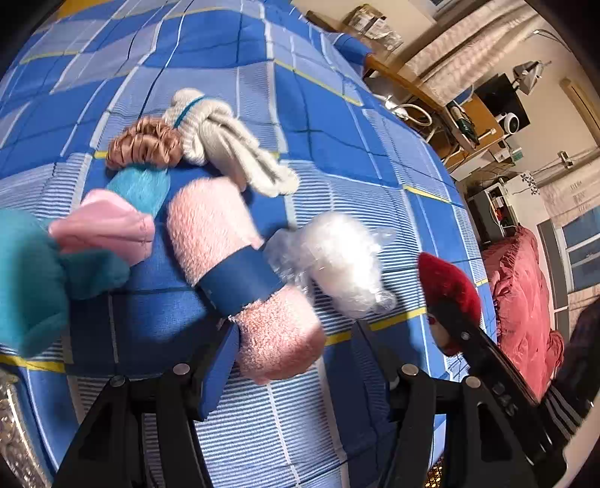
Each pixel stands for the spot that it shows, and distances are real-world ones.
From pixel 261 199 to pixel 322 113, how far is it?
155mm

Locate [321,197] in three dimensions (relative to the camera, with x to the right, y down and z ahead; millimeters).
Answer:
(24, -59, 203)

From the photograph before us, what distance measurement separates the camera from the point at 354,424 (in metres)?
0.151

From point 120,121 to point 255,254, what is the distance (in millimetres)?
180

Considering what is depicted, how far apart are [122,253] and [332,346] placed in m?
0.156

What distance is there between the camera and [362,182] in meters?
0.239

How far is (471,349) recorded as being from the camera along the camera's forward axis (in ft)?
0.361

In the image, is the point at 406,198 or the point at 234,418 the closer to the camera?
the point at 234,418

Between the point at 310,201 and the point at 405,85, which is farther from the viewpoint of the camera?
the point at 405,85

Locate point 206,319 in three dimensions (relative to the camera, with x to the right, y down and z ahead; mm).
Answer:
(-55, 36, 134)

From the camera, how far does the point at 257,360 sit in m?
0.110

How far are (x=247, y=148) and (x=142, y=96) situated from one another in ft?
0.494

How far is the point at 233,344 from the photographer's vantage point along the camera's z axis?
102 mm

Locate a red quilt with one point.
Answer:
[525, 307]

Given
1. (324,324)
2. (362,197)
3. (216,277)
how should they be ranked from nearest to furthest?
(216,277)
(324,324)
(362,197)

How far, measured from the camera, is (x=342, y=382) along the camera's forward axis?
0.528ft

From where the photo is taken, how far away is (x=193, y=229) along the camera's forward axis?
115 mm

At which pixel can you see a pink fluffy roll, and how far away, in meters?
(232, 244), 0.121 meters

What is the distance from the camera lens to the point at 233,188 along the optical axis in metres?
0.136
